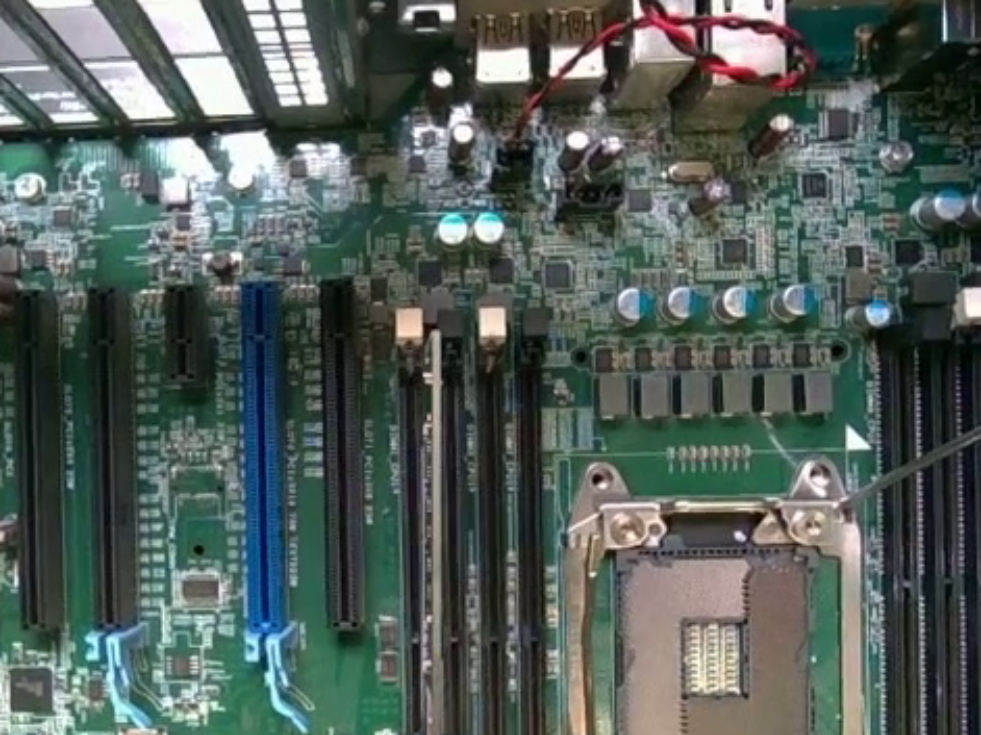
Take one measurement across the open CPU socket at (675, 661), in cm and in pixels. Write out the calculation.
Actual size ≈ 7.7 cm
Endpoints: (565, 661), (863, 661)
Size in the image = 863 - 565 = 298 px
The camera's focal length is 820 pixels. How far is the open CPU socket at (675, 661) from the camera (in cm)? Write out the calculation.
Depth = focal length · actual size / size in the image = 820 · 7.7 / 298 = 21.2 cm
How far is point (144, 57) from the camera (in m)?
0.180
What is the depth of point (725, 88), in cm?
18.7
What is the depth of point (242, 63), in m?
0.183
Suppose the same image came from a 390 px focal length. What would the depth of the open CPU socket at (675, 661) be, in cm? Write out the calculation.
Depth = focal length · actual size / size in the image = 390 · 7.7 / 298 = 10.1 cm
